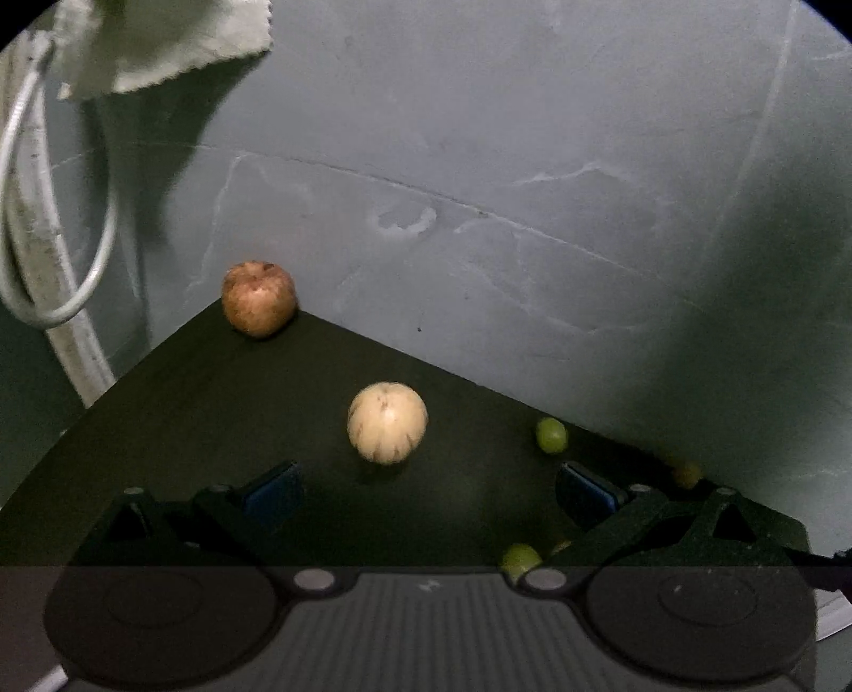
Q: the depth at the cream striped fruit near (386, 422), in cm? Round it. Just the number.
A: 23
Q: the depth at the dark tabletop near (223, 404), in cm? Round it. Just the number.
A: 26
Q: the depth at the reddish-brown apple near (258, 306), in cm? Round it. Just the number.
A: 28
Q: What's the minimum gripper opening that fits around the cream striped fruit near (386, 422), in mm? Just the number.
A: 48
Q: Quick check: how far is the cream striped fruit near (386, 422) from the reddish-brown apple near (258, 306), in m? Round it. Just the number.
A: 0.14
